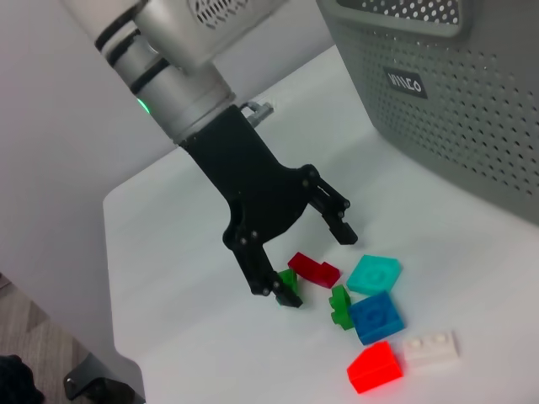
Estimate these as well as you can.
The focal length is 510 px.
In terms of width, is the red block at column 375, row 368 smaller than 60 millimeters? Format: JSON Answer: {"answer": true}
How do I get the red block at column 375, row 368 to the location of the small green block at column 339, row 300? Answer in camera directions: left/right, up/down, forward/back. Answer in millimetres. No need to be exact. Count right and down and forward as positive. Format: JSON Answer: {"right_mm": -15, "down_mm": -31, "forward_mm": 59}
